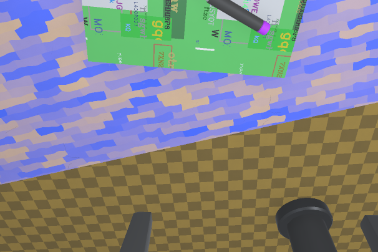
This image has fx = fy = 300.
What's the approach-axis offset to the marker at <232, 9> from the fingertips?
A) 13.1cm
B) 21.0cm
B)
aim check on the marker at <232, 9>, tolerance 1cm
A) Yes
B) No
B)
